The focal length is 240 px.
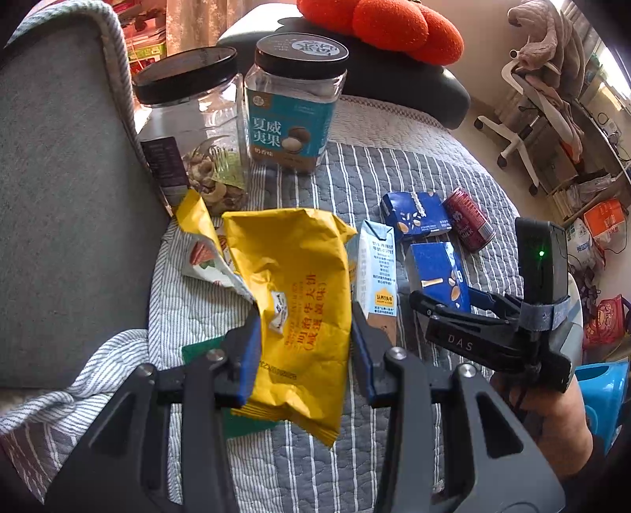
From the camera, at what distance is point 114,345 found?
124mm

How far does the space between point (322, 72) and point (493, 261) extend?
0.359m

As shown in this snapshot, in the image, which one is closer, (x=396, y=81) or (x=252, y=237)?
(x=252, y=237)

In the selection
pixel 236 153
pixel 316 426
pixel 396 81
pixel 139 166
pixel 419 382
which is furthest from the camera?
pixel 396 81

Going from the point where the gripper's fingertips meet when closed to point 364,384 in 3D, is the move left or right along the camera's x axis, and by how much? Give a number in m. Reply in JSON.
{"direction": "right", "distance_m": 0.021}

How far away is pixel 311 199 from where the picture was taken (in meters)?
0.283

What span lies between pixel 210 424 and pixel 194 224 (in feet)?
0.317

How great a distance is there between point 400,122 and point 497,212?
0.833ft

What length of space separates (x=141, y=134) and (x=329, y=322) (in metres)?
0.202

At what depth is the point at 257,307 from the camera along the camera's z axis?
109 mm

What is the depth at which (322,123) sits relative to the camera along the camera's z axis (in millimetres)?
222

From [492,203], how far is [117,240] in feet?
1.788

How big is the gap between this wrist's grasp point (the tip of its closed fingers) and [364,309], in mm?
76

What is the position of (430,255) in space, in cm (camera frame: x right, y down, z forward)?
(13.3, 0.8, 23.2)

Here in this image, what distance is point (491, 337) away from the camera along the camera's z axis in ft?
0.394

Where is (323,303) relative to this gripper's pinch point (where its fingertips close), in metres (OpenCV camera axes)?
(0.009, -0.010, -0.025)

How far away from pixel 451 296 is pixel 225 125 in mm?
265

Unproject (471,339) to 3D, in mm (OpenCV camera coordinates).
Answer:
(116, 63, 131)

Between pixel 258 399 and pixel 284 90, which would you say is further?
pixel 284 90

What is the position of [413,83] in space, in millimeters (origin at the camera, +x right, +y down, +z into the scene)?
(220, -332, 370)

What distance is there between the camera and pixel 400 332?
0.238m

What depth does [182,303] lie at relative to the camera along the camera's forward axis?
0.211 metres

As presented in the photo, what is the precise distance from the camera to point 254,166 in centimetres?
29.8

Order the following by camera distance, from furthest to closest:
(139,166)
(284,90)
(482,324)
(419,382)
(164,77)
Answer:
(284,90), (139,166), (482,324), (164,77), (419,382)

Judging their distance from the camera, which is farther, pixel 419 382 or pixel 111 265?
pixel 111 265

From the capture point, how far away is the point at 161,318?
19.2cm

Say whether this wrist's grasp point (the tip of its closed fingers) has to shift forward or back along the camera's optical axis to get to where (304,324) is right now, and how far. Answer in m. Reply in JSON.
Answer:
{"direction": "back", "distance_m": 0.024}
